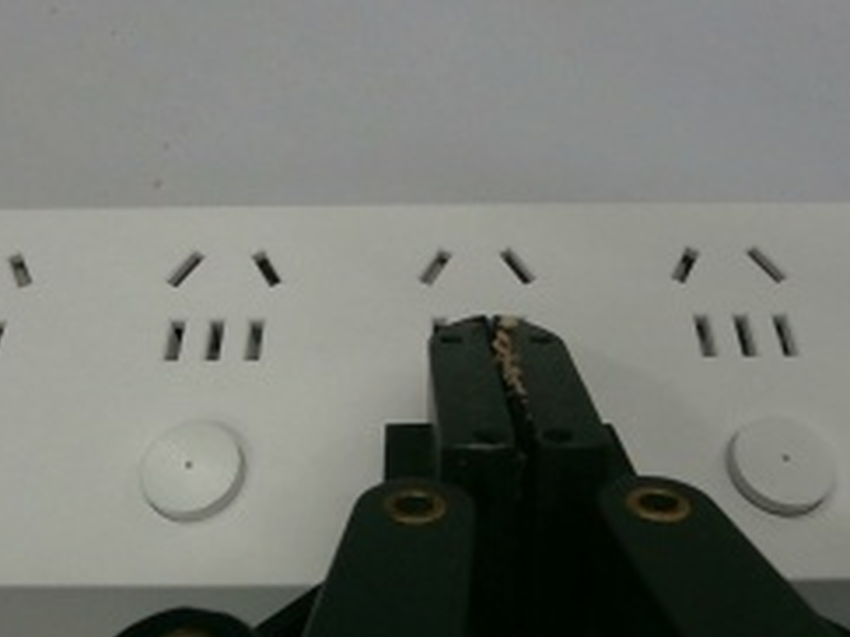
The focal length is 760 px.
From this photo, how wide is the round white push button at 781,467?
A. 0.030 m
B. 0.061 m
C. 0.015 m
C. 0.015 m
